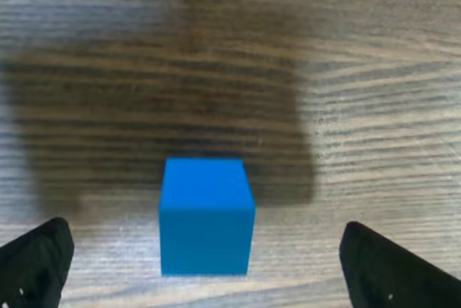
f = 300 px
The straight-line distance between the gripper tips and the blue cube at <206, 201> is 1 inch.
